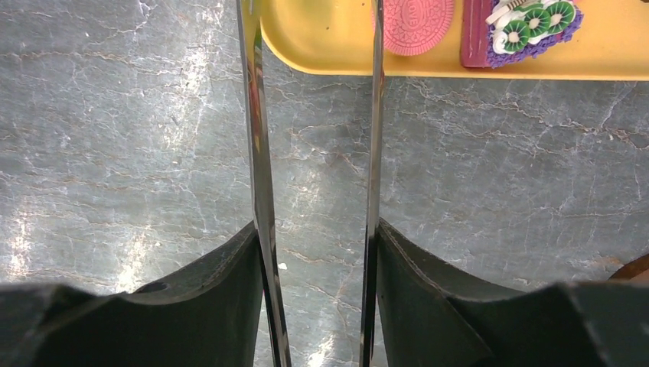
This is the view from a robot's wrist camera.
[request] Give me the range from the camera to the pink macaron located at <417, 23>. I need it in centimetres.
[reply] 17.8
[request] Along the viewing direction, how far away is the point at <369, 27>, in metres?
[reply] 0.185
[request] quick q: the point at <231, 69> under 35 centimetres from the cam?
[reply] yes
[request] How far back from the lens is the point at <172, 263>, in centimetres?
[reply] 26.2
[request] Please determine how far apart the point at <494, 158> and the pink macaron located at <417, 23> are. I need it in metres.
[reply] 0.105
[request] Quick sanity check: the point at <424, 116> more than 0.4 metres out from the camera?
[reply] no
